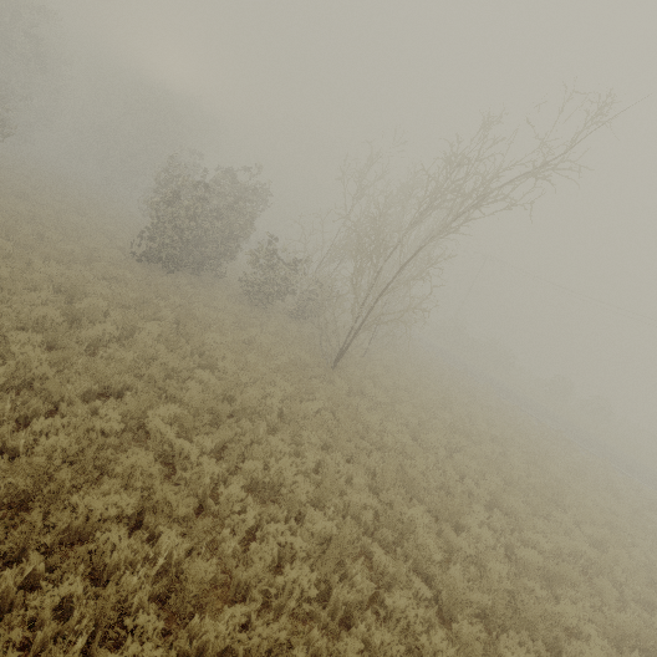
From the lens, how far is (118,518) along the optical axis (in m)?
5.97

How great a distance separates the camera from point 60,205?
23.7 m

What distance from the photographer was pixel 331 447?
399 inches

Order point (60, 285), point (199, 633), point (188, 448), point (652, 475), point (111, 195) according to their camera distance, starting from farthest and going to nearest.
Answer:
1. point (111, 195)
2. point (652, 475)
3. point (60, 285)
4. point (188, 448)
5. point (199, 633)

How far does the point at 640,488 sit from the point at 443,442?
1288 centimetres

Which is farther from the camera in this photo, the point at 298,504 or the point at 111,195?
the point at 111,195

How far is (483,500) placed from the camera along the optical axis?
1073cm

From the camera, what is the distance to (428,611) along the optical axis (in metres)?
6.36

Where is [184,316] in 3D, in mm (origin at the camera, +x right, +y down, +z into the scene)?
(-4840, -457, 13666)

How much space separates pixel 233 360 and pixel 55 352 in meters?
4.57

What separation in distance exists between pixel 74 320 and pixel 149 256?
28.6ft

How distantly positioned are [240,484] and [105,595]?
2649 millimetres

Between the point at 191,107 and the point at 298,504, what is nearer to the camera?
the point at 298,504

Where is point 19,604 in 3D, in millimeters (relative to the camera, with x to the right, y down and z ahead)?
(-3077, 2730, 4273)

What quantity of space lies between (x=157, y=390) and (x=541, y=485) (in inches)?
470

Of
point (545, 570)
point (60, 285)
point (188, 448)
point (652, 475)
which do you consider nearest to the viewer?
point (188, 448)

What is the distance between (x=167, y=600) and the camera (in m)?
5.15

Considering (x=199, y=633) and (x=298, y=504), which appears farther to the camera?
(x=298, y=504)

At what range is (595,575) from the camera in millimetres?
9871

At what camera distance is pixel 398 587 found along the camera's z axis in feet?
21.7

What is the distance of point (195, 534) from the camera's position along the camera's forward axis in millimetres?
5938

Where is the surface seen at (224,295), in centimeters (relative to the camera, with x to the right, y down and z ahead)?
(-509, -170, 1977)

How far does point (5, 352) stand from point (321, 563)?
7.02 meters
